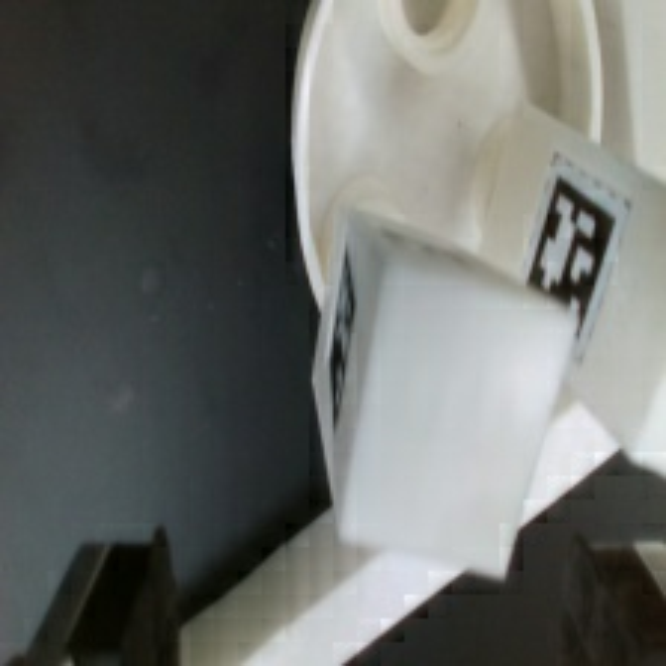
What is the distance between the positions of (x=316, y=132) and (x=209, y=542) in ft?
0.367

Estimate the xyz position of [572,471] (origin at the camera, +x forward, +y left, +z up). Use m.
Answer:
(0.186, -0.092, -0.032)

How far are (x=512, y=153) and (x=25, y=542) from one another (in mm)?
207

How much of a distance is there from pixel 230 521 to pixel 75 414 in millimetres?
66

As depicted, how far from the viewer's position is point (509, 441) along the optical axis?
8.7 cm

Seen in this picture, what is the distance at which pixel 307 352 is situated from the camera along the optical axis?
19.4cm

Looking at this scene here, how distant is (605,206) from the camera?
0.121m

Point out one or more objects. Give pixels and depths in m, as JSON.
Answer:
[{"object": "round seat", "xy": [393, 165], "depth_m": 0.173}, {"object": "tagged leg", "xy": [447, 388], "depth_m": 0.084}]

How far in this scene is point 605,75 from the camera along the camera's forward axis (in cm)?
16.2

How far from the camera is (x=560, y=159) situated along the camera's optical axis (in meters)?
0.134

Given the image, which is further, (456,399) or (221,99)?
(221,99)

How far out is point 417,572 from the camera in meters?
0.186

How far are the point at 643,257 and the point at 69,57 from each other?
17.6cm

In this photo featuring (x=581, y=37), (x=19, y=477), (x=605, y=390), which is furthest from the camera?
(x=19, y=477)

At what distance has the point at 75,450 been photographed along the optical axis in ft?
0.623

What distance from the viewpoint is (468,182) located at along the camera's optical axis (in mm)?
178

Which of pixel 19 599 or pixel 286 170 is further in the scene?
pixel 19 599

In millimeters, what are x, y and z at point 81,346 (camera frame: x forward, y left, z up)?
(181, 98, -4)
